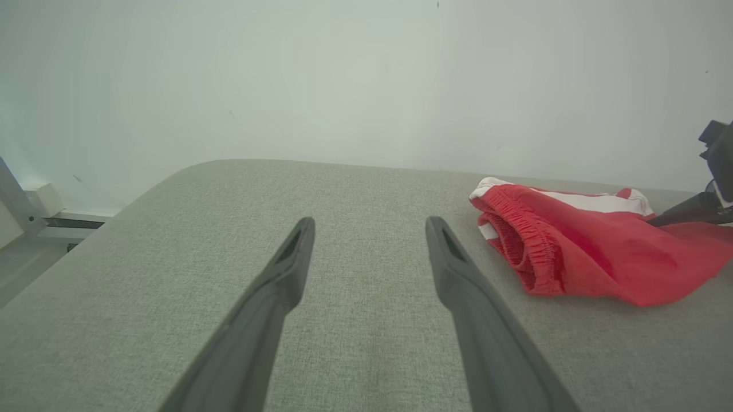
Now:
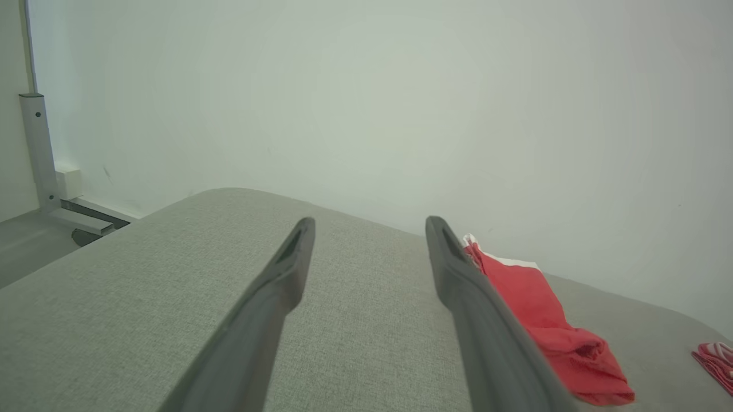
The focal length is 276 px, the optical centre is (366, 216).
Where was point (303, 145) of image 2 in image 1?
[270, 95]
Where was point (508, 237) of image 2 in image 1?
[521, 150]
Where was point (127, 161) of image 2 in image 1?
[93, 161]
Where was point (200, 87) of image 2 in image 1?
[135, 56]
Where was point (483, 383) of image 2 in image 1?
on the gripper
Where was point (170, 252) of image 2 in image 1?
[137, 254]
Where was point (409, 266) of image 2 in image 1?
[417, 207]
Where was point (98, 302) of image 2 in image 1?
[64, 333]
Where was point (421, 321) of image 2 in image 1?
hidden
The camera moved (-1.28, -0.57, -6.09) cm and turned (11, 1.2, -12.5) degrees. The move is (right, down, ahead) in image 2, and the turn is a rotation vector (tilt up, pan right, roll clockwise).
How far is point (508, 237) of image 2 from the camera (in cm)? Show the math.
Match in image 1: (521, 150)
Lens distortion: small
Corrected for the turn = (521, 150) rotated by (-11, -1.2, 12.5) degrees = (516, 237)
Parallax in x = 516 - 508 = 8 px, too small to triangulate
Estimated depth ≈ 68.7 cm
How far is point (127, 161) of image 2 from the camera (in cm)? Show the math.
Match in image 1: (93, 161)
Lens distortion: too large to triangulate
Estimated depth ≈ 75.6 cm
